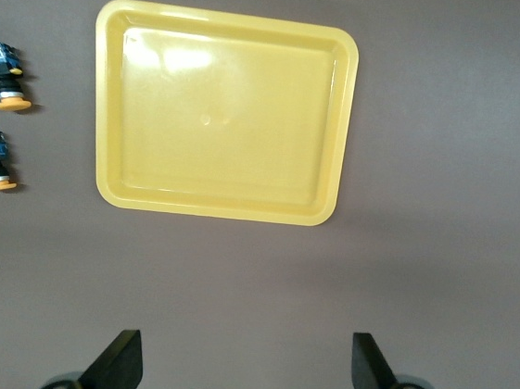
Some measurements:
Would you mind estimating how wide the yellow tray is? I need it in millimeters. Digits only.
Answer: 337
